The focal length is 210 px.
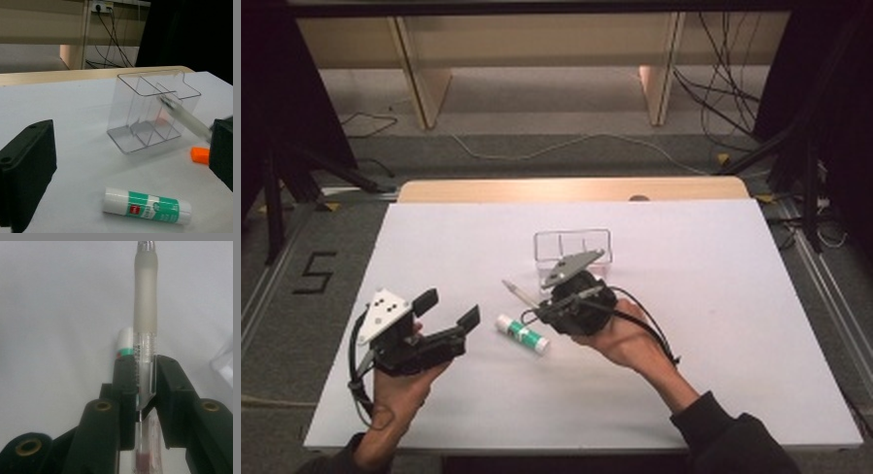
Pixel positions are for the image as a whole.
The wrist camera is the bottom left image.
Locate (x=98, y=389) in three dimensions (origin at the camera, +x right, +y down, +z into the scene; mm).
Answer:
(-18, 32, 216)

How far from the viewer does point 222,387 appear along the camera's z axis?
8.39 inches

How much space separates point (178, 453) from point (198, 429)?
0.145 meters

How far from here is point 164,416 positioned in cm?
7.6

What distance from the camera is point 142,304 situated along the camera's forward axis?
8.6 cm

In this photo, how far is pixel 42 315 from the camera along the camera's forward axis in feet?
0.860

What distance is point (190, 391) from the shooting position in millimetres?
69

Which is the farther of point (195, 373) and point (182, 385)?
point (195, 373)

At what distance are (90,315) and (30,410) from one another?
12.7cm

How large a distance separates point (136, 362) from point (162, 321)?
178 mm

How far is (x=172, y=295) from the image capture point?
0.893ft

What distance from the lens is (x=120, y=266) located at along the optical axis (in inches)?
11.80

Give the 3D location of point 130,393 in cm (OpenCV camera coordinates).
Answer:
(0.5, 1.2, 7.0)

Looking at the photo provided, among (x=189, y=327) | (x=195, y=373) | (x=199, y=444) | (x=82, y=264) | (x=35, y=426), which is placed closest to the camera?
(x=199, y=444)

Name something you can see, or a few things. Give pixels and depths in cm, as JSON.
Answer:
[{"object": "pen", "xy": [144, 323], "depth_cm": 8.4}]

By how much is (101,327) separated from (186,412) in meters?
0.195

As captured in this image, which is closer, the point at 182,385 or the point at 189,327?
the point at 182,385

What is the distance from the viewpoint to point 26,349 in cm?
24.0
